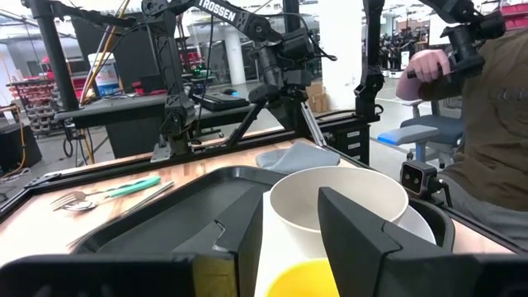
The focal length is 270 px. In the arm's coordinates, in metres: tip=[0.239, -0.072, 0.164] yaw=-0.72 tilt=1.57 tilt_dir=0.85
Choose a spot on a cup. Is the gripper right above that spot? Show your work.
Cup: pixel (305, 280)
Going straight down, the gripper lands: below the image
Error right in the image ≈ 0.007 m
Error up in the image ≈ 0.063 m
Image right, in the arm's axes = (cos(yaw), sin(yaw)) = (cos(-0.72), sin(-0.72)) = (0.752, -0.659)
Image up, in the arm's axes = (-sin(yaw), cos(yaw)) = (0.659, 0.752)
Move = error right × image right + error up × image up = 0.007 × (0.752, -0.659) + 0.063 × (0.659, 0.752) = (0.047, 0.043) m
Target = tip + move = (0.239, -0.072) + (0.047, 0.043) = (0.286, -0.029) m
Length of the move = √(0.047² + 0.043²) = 0.064 m
Lined up (within 0.02 m)? 0.064 ≥ 0.02, so no
